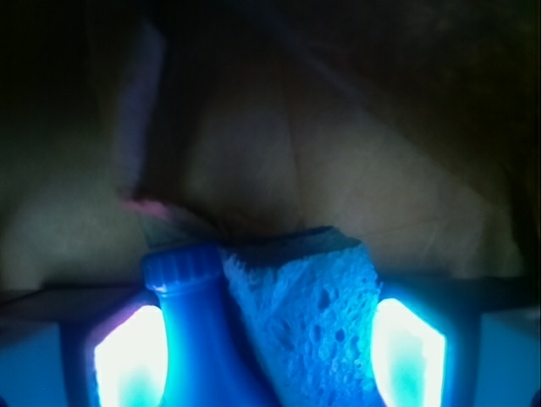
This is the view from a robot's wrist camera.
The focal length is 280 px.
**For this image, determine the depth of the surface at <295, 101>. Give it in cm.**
6.6 cm

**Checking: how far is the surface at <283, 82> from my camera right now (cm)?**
6.5 cm

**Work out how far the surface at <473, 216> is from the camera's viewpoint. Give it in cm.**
7.5 cm

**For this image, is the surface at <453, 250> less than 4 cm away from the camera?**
no

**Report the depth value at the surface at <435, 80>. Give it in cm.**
7.1 cm

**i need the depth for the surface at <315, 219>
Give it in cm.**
6.9 cm

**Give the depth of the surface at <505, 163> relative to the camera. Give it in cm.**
7.7 cm

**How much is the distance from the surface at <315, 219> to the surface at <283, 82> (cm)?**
3.3 cm

